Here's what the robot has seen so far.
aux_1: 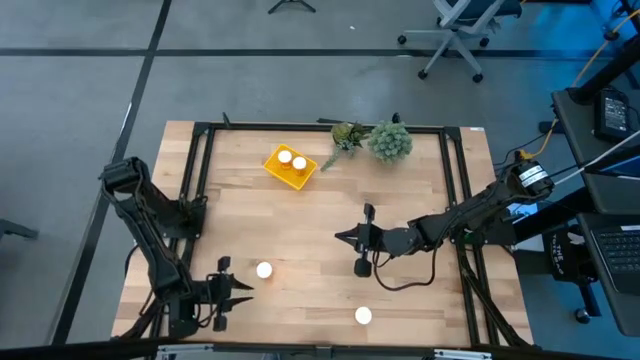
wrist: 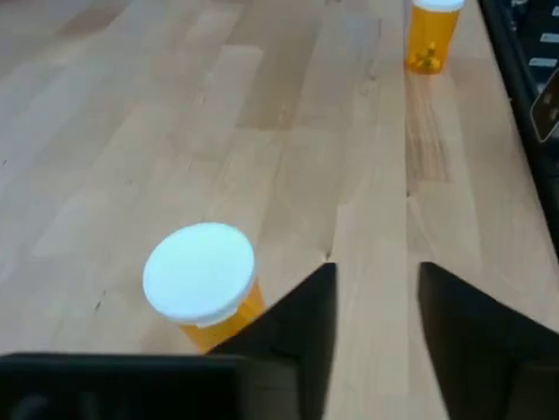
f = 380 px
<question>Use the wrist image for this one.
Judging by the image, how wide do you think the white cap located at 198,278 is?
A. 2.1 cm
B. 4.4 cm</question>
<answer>B. 4.4 cm</answer>
